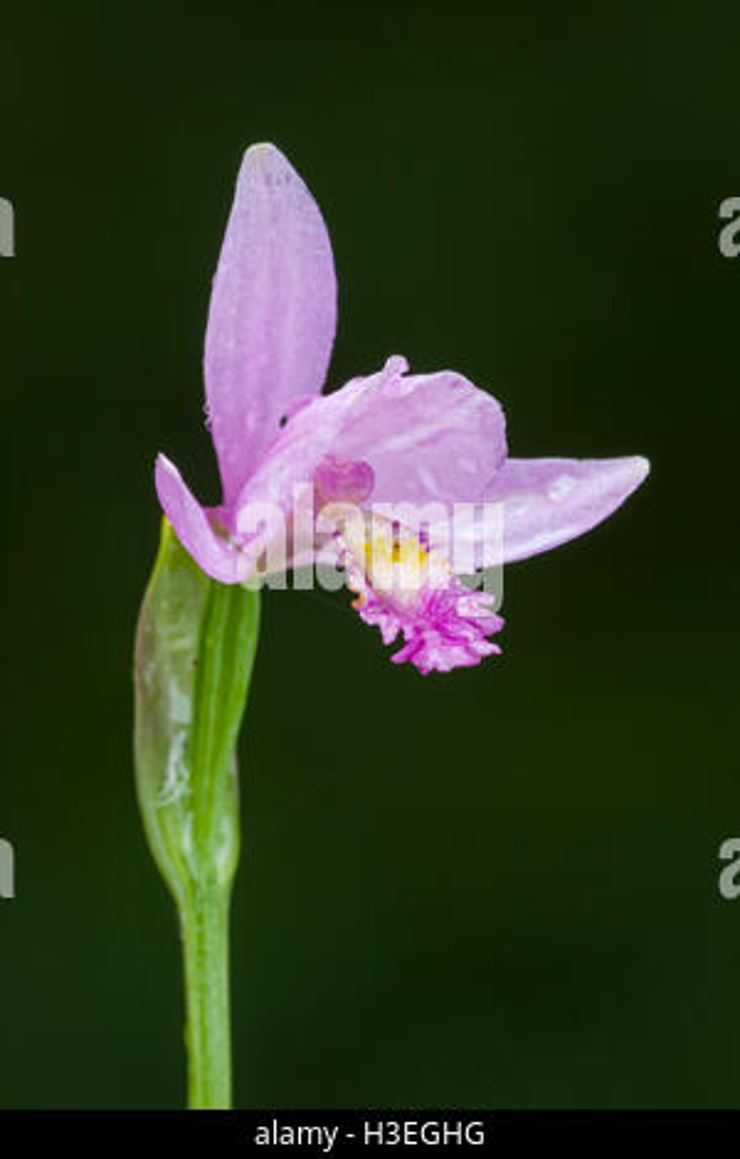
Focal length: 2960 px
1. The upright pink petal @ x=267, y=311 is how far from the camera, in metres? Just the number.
0.167
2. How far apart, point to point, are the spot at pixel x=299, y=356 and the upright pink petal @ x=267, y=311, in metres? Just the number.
0.003
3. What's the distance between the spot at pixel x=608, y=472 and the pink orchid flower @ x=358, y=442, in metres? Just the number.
0.015
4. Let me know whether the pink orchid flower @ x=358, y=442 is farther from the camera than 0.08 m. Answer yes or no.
Yes
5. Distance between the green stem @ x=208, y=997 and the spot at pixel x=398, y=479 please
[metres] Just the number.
0.031
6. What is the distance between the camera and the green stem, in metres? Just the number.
0.162
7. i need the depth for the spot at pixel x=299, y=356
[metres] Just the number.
0.168
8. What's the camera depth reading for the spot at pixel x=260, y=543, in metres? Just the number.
0.161
